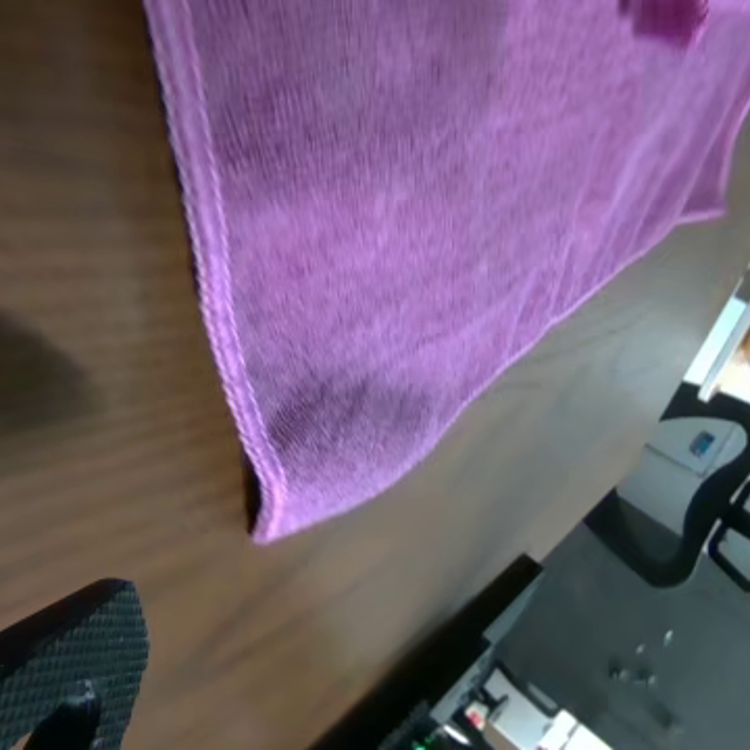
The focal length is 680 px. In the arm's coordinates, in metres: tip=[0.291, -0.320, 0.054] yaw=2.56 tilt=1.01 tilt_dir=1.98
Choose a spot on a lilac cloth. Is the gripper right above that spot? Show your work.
Lilac cloth: at (448, 153)
Where the gripper would land: (149, 390)
Gap right in the picture ≈ 0.079 m
Gap up in the picture ≈ 0.006 m
Picture right, in the arm's axes = (cos(yaw), sin(yaw)) = (cos(2.56), sin(2.56)) = (-0.836, 0.549)
Picture up, in the arm's axes = (-sin(yaw), cos(yaw)) = (-0.549, -0.836)
Move = gap right × picture right + gap up × picture up = 0.079 × (-0.836, 0.549) + 0.006 × (-0.549, -0.836) = (-0.069, 0.038) m
New position = tip + move = (0.291, -0.320) + (-0.069, 0.038) = (0.222, -0.282) m
Length of the move = √((-0.069)² + 0.038²) = 0.079 m
Lined up (within 0.02 m)? 0.079 ≥ 0.02, so no
